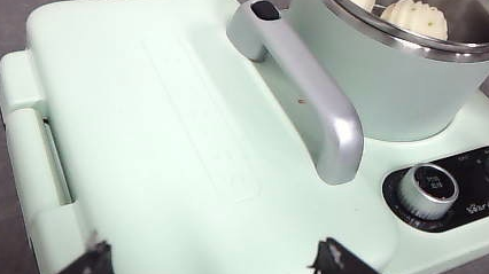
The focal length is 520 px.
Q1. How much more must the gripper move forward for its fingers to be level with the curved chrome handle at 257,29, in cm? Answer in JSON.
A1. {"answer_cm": 23.5}

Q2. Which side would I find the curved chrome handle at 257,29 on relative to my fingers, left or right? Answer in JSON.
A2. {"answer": "right"}

